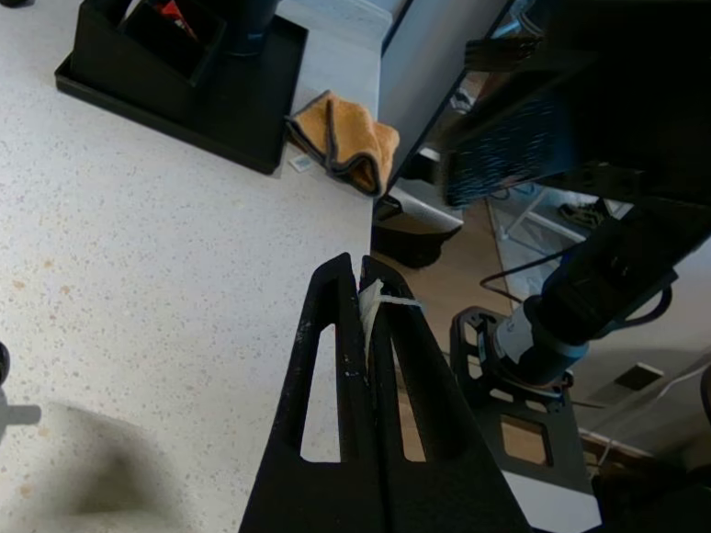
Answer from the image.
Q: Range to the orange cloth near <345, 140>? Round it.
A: Roughly 69 centimetres from the viewpoint.
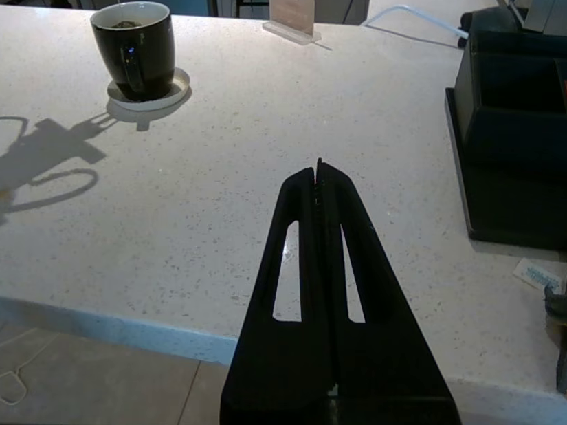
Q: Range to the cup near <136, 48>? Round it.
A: Roughly 48 centimetres from the viewpoint.
